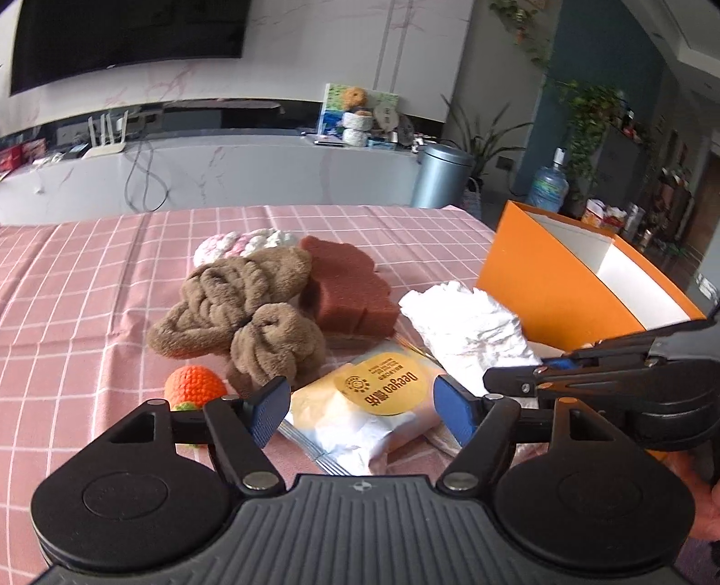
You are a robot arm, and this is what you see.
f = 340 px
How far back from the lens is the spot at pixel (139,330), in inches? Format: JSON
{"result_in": 9.6}

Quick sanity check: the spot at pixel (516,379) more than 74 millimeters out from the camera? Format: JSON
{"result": true}

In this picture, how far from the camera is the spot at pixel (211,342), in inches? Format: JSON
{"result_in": 8.0}

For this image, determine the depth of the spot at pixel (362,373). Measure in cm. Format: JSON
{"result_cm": 21.0}

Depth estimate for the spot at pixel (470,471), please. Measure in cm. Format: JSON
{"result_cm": 6.2}

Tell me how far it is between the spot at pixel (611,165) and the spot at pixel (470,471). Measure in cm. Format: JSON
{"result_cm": 309.4}

